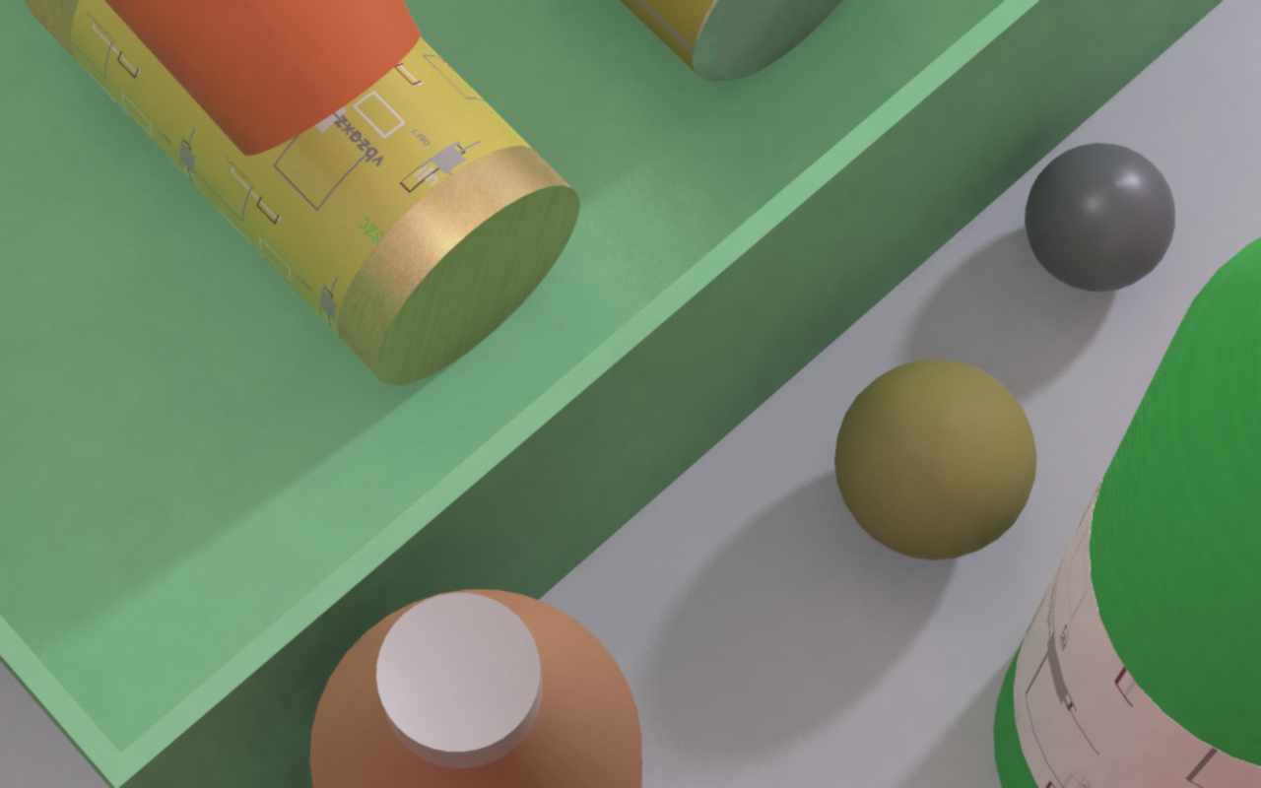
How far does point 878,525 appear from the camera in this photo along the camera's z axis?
0.68 meters

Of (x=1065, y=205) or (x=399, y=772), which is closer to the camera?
(x=399, y=772)

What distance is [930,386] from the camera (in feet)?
2.21

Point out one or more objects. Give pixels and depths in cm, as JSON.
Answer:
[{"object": "bottle", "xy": [477, 701], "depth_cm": 49.1}]

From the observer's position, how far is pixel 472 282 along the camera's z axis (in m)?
0.69

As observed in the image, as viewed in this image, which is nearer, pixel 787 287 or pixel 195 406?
pixel 787 287

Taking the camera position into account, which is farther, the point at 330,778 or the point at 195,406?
the point at 195,406

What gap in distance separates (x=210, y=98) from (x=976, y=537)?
218 millimetres

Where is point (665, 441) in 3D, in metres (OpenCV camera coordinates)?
(0.009, 0.012, 0.679)

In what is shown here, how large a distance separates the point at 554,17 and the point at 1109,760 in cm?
28.7

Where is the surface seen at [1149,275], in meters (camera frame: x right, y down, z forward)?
(0.142, -0.032, 0.737)

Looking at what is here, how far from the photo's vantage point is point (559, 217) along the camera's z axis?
0.70m

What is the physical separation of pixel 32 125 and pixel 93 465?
103 millimetres

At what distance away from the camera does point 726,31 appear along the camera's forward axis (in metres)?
0.70

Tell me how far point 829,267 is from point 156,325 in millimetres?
187

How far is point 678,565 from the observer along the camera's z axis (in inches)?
27.84

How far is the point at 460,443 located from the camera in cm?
71.6

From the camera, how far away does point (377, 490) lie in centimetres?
71.2
